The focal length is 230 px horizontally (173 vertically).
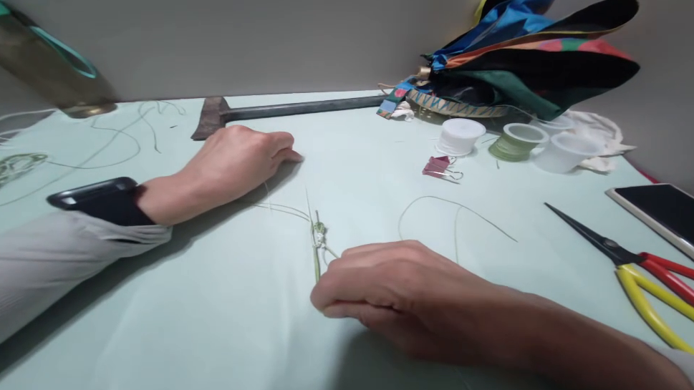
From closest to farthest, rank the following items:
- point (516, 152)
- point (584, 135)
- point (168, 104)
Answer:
point (516, 152) → point (584, 135) → point (168, 104)

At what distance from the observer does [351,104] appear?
1.140 ft

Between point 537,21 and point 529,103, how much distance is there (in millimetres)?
141

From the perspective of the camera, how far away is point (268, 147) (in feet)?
0.662

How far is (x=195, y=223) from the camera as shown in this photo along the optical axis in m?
0.222

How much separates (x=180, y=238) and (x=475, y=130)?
33.2 cm

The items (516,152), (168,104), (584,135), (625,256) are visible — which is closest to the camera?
(625,256)

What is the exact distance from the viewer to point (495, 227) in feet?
0.672

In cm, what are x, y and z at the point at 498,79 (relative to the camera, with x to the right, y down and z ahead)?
(17.2, -17.4, 22.9)

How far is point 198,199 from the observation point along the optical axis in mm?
185

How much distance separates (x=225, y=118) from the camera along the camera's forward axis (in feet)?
1.073

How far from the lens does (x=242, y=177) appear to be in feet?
0.648

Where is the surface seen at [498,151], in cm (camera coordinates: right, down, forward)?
(18.9, -7.2, 26.3)

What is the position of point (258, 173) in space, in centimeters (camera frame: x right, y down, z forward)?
(-8.0, -2.7, 20.8)

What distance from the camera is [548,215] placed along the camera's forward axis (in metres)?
0.213

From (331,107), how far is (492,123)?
0.244 meters

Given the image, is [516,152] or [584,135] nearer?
[516,152]

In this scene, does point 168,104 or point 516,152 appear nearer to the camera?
point 516,152

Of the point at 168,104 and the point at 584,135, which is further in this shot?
the point at 168,104

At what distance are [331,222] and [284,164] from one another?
11.4 cm

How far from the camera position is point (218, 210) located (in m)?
0.230

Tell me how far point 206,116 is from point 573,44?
0.447 metres

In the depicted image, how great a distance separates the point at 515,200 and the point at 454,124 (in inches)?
5.14
